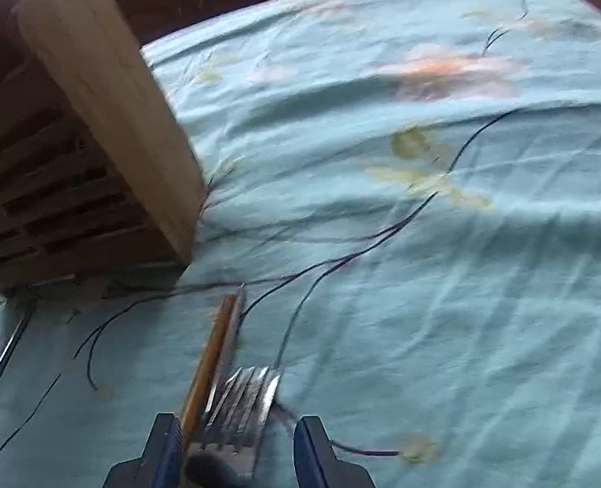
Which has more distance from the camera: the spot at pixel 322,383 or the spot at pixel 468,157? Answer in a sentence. Checking the spot at pixel 468,157 against the spot at pixel 322,383, the farther from the camera turns out to be the spot at pixel 468,157.
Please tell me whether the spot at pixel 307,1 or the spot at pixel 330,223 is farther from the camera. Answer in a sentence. Of the pair the spot at pixel 307,1 and the spot at pixel 330,223, the one farther out is the spot at pixel 307,1.
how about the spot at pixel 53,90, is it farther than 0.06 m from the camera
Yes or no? Yes
